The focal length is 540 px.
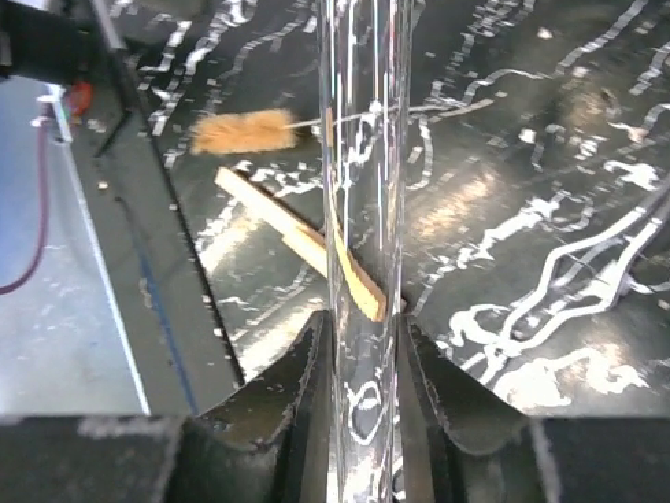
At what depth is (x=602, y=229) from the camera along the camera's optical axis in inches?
9.21

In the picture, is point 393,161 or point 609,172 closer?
point 393,161

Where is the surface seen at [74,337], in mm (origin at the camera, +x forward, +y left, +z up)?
(563, 265, -88)

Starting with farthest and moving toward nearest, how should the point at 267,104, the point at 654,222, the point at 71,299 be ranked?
1. the point at 71,299
2. the point at 267,104
3. the point at 654,222

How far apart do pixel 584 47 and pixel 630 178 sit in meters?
0.065

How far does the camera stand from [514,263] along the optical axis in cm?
26.1

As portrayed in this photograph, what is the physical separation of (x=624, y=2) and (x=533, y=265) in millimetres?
124

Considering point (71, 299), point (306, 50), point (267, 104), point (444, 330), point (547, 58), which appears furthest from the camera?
point (71, 299)

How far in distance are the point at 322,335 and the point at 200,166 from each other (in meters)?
0.330

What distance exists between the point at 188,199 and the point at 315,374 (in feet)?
1.185

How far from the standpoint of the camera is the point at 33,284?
63.0 centimetres

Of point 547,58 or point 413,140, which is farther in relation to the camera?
point 413,140

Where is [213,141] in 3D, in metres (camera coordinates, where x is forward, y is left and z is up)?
(0.384, 0.085, 0.077)

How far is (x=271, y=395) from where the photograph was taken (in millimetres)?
90

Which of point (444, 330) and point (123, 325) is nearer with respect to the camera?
point (444, 330)

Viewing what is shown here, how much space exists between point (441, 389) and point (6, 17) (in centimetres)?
51.2

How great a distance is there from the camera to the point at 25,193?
0.642m

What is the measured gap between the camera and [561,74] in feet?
0.806

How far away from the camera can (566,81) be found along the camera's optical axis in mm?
244

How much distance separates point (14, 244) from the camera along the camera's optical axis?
0.664 metres

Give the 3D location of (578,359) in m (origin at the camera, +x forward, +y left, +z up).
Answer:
(0.240, -0.113, -0.050)

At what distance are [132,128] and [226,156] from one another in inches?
5.22

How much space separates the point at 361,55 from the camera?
3.86 inches
